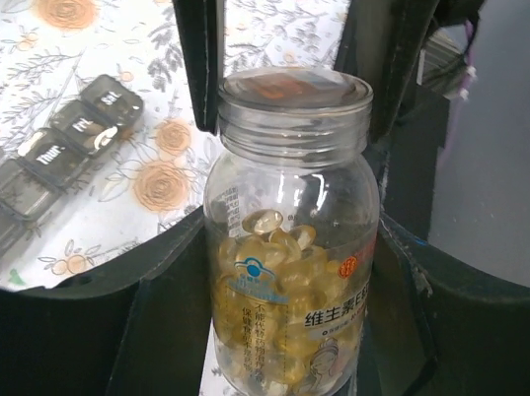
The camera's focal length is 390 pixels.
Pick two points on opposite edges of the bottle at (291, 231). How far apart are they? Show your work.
Real size ≈ 4.6 cm
Edges: (206, 231), (375, 231)
Size in the image = 375 - 206 = 169 px
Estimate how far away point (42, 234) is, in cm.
25.9
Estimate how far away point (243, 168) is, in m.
0.096
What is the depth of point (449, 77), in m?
0.441
